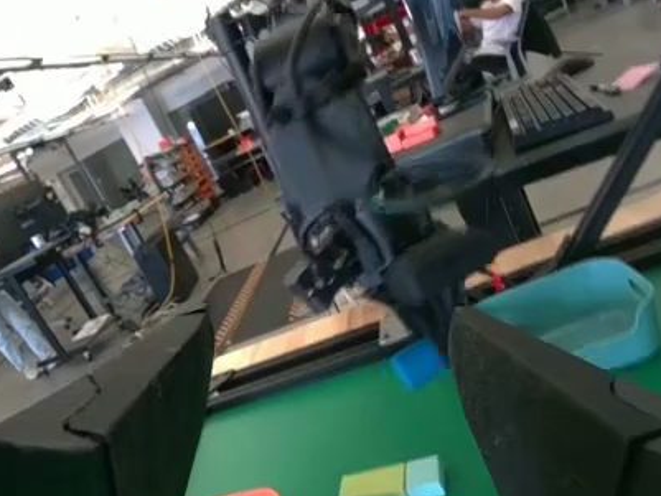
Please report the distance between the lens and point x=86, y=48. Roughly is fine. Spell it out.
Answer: four hundred sixty centimetres
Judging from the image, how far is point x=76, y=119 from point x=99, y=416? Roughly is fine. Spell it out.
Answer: five hundred fifty-six centimetres
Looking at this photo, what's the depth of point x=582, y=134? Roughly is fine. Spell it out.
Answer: ninety-seven centimetres
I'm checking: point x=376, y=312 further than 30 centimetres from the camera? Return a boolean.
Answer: true
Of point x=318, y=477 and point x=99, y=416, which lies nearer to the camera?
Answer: point x=99, y=416
